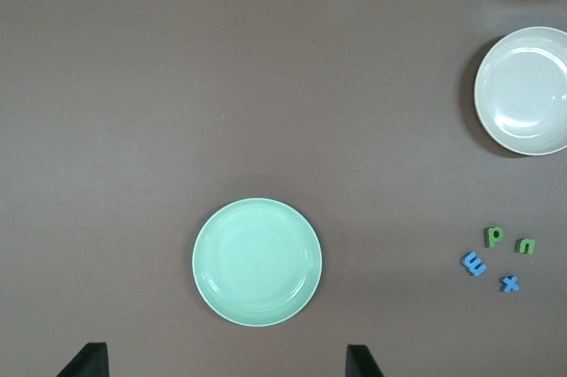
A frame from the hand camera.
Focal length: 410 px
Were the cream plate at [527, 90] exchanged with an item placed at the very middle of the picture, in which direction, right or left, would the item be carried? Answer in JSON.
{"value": "right"}
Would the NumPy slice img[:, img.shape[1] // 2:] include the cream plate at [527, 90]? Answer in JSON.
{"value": "yes"}
